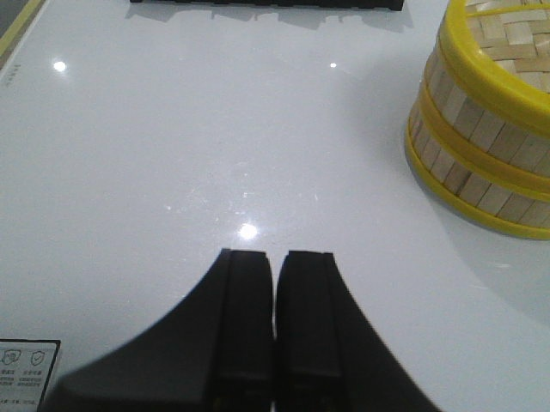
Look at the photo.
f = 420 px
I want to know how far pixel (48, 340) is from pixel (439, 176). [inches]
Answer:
The Euclidean distance from pixel (48, 340) to pixel (439, 176) measures 14.2 in.
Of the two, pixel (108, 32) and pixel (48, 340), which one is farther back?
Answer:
Comparing pixel (108, 32) with pixel (48, 340), the object at greater depth is pixel (108, 32).
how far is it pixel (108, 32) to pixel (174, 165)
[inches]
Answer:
The direct distance between pixel (108, 32) and pixel (174, 165) works out to 10.6 in.
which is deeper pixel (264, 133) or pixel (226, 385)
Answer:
Between pixel (264, 133) and pixel (226, 385), the one lying at greater depth is pixel (264, 133).
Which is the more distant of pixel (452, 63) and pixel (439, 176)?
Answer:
In terms of distance to the camera, between pixel (452, 63) and pixel (439, 176) the larger belongs to pixel (439, 176).
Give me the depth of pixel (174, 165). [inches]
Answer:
Pixel (174, 165) lies at roughly 17.1 in from the camera.
